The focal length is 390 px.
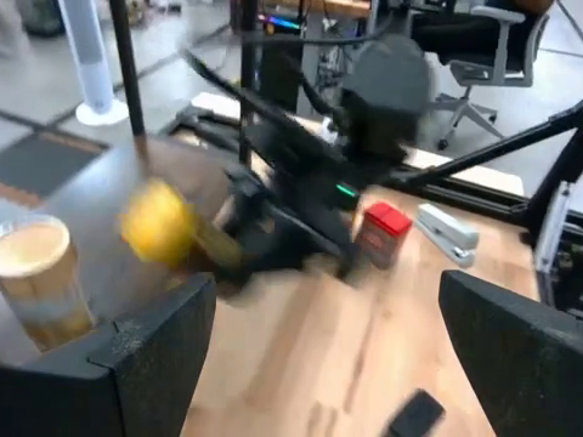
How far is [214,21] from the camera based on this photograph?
389.0cm

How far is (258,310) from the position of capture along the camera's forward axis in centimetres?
53.6

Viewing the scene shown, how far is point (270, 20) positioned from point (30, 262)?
2339 millimetres

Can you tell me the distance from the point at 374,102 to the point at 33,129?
2.564 metres

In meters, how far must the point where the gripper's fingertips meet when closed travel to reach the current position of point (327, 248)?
0.159

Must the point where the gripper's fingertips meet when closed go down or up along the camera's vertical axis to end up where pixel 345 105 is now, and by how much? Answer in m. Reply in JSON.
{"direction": "up", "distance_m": 0.106}

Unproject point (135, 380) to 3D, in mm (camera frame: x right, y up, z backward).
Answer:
(-26, -27, -64)

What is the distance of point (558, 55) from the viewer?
3.900 metres

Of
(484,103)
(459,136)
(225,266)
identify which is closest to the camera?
(225,266)

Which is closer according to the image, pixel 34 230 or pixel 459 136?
pixel 34 230

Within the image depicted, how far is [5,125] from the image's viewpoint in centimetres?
224.9

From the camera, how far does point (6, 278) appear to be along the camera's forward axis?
0.890ft

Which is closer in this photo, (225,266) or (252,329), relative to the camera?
(225,266)

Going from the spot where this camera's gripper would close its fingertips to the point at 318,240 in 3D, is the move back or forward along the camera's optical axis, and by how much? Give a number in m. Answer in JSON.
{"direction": "forward", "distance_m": 0.172}

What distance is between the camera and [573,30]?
4.148 meters

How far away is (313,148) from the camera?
0.982 ft

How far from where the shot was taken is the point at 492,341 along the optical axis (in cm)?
8.3

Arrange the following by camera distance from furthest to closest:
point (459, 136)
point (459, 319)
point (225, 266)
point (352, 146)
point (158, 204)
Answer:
point (459, 136) → point (352, 146) → point (225, 266) → point (158, 204) → point (459, 319)

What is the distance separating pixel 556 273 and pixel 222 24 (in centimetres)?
387.0

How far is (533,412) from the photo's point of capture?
0.233 feet

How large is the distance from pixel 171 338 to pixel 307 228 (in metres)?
0.203

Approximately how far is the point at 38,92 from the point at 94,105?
60.5 centimetres

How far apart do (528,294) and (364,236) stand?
0.896ft

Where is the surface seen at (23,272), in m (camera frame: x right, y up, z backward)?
(-0.190, -0.038, -0.274)

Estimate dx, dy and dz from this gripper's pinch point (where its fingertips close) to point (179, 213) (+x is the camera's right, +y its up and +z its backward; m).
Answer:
(-0.085, 0.024, -0.157)

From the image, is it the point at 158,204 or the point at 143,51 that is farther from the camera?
the point at 143,51

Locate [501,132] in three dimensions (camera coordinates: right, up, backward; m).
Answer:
(1.368, 0.559, -2.573)
